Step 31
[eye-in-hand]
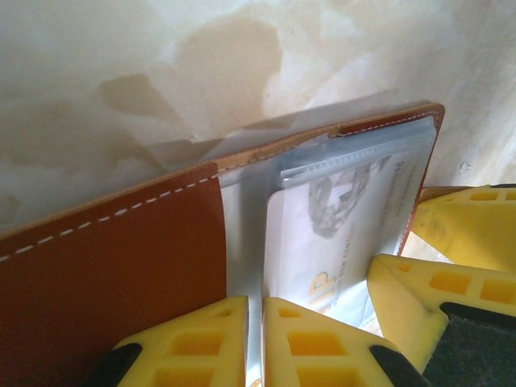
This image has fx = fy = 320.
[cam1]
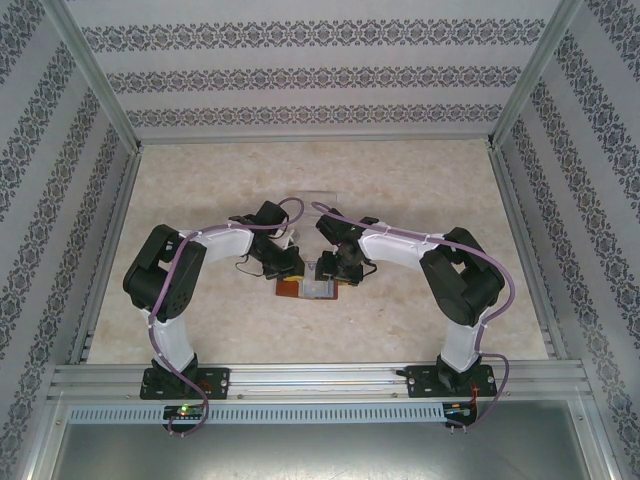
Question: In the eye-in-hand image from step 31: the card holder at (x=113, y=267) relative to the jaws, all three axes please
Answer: Left: 2.9 centimeters, up: 3.1 centimeters, back: 1.9 centimeters

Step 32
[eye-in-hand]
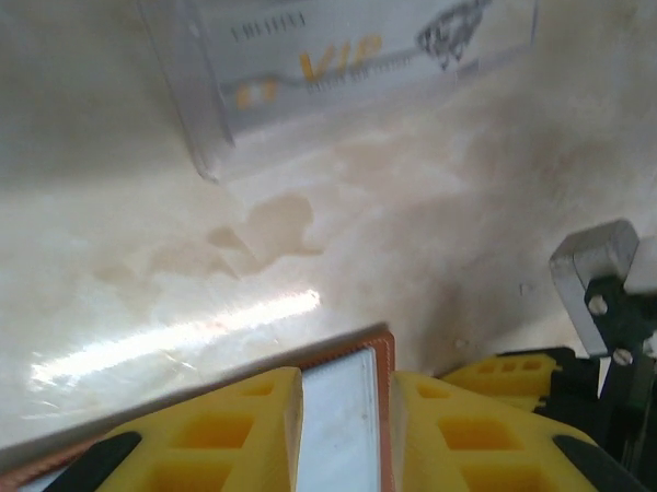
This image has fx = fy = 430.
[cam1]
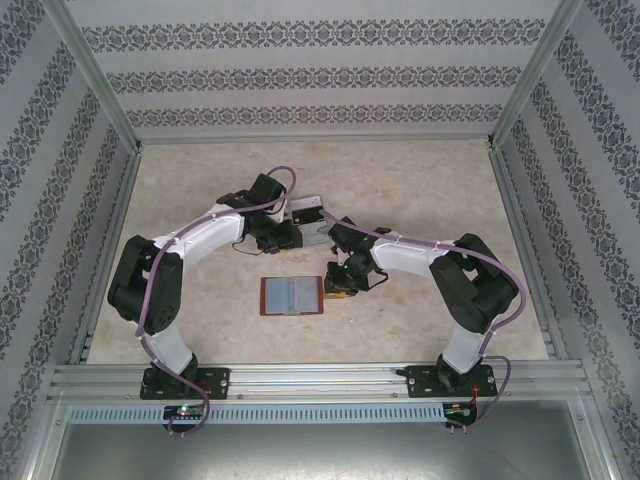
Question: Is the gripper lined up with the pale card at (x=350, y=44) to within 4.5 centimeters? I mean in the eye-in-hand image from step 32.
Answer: No

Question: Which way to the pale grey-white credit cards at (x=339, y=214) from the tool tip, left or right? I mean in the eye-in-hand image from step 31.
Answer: Right

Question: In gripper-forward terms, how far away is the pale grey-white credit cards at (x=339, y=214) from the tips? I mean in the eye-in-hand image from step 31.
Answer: 1.4 centimeters

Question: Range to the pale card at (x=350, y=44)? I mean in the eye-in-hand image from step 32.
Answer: 11.7 centimeters

